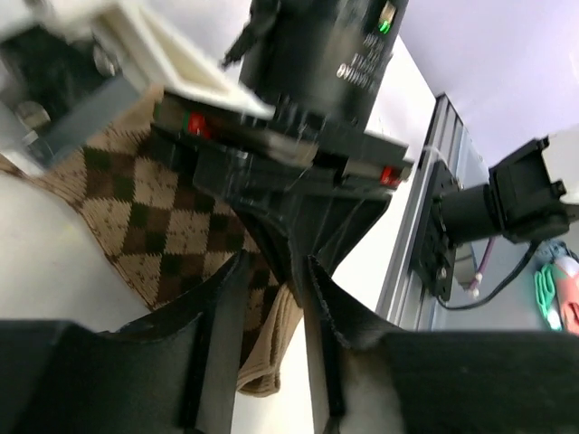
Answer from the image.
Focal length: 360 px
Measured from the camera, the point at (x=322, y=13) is 11.6 centimeters away.
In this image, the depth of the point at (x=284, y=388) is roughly 21.6 centimeters.
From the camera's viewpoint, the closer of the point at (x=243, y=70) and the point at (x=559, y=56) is the point at (x=243, y=70).
